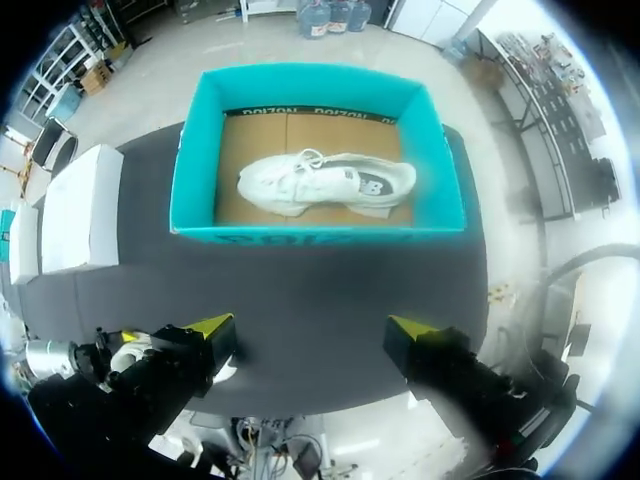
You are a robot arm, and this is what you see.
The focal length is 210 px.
**Question:** How far does the camera sit from the white shoe seen at (325, 182)? I need it in inches.
**Answer:** 12.0

**Question:** How far into the scene is point (268, 392), counting from the camera? I need it in inches.
**Answer:** 13.9

**Question:** So how far away from us is point (291, 331) in this picture? I need it in inches.
**Answer:** 14.6

**Question:** Quick one: depth of point (281, 404)? I need it in inches.
**Answer:** 13.9

**Question:** Say how far the white shoe seen at (325, 182) is from point (291, 331). I need it in inches.
**Answer:** 10.7

**Question:** Point (317, 338) is how far from the camera? I need it in inches.
**Answer:** 14.7

**Question:** Please verify whether the lens is less than 25 inches from point (400, 289).
**Answer:** Yes

**Question:** What is the direct line distance between point (392, 384) and point (400, 289)? I need it in inches.
**Answer:** 9.1

